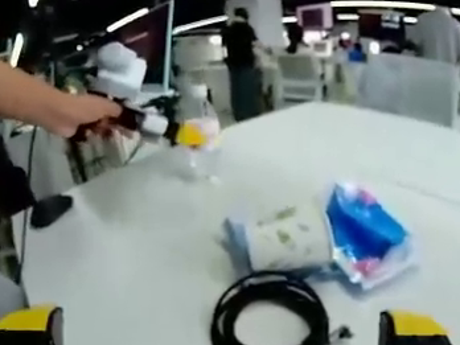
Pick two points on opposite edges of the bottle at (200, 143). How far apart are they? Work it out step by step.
Actual span ≈ 17.1 cm
Opposite edges: (197, 84), (203, 178)
Span in pixels = √((203 - 197)² + (178 - 84)²) = 94 px
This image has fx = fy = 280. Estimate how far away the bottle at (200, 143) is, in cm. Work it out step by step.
Distance from the camera = focal length · actual span / span in pixels = 280 · 17.1 / 94 = 50.9 cm
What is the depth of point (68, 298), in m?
0.29
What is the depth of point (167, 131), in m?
0.39
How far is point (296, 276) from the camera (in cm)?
26.6
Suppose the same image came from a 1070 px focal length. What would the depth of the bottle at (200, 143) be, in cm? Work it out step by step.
Distance from the camera = focal length · actual span / span in pixels = 1070 · 17.1 / 94 = 194.6 cm
